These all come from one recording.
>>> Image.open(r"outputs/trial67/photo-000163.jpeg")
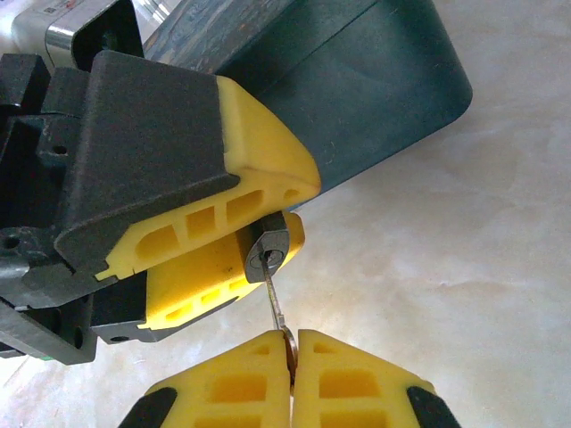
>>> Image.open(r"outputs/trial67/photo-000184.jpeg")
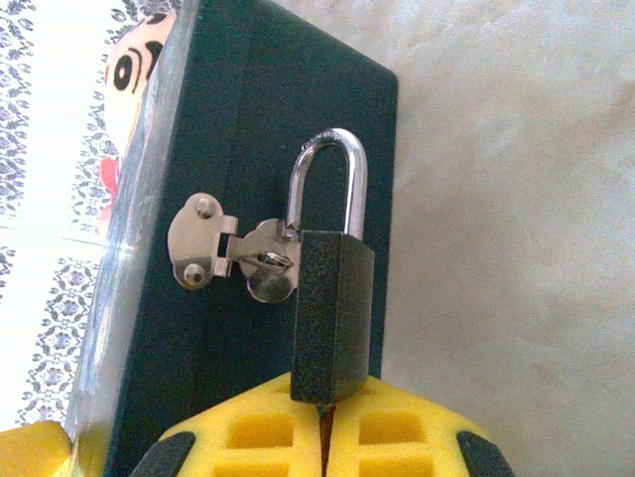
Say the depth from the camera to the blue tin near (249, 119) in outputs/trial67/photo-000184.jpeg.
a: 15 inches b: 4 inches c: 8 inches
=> b
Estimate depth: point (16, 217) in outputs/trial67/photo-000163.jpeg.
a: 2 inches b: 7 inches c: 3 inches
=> c
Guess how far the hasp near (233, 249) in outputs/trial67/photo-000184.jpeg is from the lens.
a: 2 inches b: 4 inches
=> b
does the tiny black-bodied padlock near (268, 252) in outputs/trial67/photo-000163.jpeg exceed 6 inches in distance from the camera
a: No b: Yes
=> a
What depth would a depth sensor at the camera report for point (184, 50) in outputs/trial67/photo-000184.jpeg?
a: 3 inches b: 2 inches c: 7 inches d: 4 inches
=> d
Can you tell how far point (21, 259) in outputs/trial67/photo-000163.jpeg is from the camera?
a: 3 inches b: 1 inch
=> a
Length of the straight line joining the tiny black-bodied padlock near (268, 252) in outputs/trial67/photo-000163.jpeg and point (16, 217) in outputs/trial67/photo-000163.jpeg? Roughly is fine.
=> 3 inches
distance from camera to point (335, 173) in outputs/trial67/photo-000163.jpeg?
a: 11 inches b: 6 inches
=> b
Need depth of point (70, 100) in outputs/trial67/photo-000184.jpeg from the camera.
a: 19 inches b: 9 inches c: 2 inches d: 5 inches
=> a
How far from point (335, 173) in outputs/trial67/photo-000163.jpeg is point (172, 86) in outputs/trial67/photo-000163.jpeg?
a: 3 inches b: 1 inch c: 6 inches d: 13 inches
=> a
